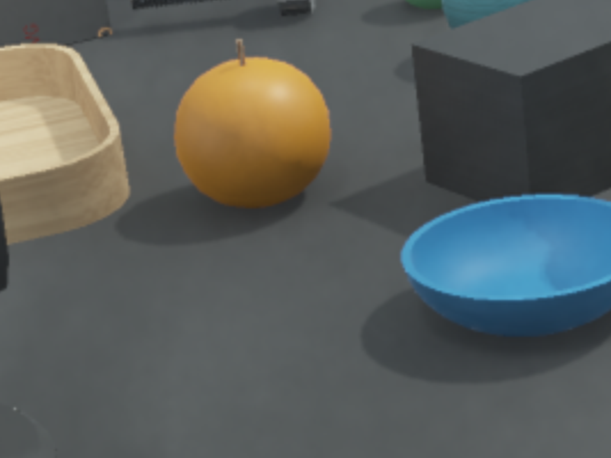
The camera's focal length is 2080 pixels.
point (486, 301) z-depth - 0.674 meters.
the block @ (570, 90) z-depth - 0.781 meters.
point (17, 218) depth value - 0.829 meters.
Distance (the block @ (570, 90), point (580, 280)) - 0.088 meters.
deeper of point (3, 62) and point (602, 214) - Point (3, 62).
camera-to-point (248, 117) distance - 0.800 meters.
